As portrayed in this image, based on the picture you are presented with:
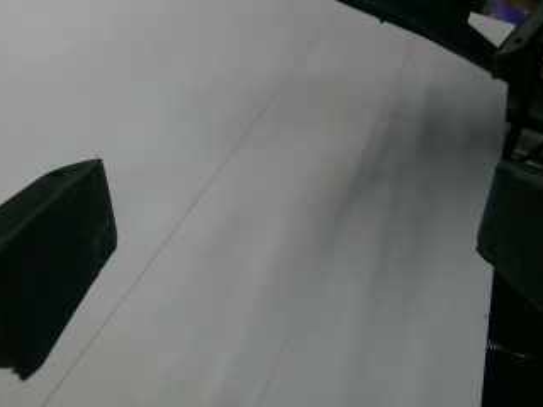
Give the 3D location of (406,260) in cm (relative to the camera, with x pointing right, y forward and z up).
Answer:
(9.0, 24.5, -3.8)

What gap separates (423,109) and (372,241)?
163 millimetres

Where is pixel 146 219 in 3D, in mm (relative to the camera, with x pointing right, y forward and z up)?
(-81, 239, -10)

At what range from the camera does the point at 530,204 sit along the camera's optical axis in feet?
0.242

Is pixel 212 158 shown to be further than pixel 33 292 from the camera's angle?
Yes

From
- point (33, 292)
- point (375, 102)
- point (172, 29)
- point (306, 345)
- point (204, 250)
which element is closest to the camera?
point (33, 292)

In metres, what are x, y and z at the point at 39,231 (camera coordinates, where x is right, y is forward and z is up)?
(-0.040, 0.063, -0.005)

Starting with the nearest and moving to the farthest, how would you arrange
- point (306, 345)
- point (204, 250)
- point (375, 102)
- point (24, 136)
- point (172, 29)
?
point (306, 345), point (204, 250), point (24, 136), point (375, 102), point (172, 29)

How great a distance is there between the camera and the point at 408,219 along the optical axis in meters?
0.265

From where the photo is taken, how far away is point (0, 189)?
0.240 metres

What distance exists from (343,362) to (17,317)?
17.8 cm

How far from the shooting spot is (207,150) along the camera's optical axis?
0.920 ft

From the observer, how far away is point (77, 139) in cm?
27.1

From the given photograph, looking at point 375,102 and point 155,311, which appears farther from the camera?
point 375,102

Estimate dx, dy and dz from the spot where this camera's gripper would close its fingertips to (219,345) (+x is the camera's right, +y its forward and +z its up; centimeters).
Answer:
(-3.3, 9.2, -8.2)

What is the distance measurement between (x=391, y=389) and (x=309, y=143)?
18.2 cm

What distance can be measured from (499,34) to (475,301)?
14.27 inches

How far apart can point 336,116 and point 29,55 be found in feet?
0.898

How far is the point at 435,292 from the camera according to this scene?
23.3cm

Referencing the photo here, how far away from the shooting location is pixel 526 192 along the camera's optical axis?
7.4 cm

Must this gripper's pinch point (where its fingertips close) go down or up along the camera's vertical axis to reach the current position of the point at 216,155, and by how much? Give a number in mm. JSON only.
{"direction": "up", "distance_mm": 32}

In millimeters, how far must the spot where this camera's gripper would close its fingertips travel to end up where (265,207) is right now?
148

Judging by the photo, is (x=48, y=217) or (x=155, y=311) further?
(x=155, y=311)

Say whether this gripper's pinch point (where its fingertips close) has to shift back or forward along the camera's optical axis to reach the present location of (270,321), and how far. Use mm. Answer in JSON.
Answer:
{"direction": "forward", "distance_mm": 103}

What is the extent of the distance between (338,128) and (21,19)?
1.041 feet

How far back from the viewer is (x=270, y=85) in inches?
13.15

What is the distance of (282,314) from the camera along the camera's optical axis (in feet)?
0.701
